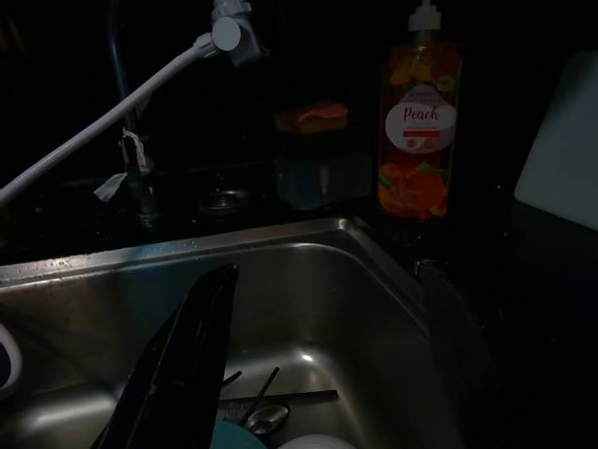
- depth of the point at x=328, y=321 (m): 0.516
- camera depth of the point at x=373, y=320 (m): 0.427
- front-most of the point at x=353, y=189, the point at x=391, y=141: point at x=391, y=141
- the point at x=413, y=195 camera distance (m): 0.463
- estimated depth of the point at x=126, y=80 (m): 0.448
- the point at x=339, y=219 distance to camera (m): 0.534
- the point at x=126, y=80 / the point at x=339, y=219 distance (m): 0.321
